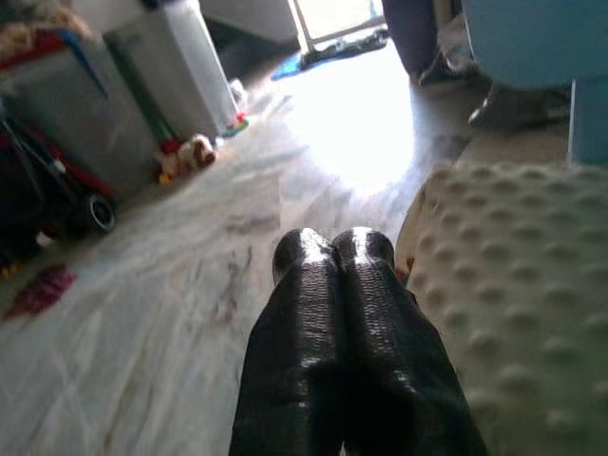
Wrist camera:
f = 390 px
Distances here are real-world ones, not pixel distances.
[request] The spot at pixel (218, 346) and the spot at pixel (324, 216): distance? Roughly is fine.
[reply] 41 cm
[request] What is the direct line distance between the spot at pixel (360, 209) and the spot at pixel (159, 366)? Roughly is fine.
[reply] 58 cm
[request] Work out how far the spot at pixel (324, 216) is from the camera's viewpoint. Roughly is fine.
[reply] 101 cm
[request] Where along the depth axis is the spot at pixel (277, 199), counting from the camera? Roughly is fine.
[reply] 115 cm
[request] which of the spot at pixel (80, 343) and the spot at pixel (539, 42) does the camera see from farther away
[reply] The spot at pixel (80, 343)
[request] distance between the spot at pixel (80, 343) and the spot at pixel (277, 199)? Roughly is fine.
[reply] 63 cm
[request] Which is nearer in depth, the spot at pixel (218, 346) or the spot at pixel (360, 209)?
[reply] The spot at pixel (218, 346)
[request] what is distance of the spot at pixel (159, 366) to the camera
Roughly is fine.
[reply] 81 cm
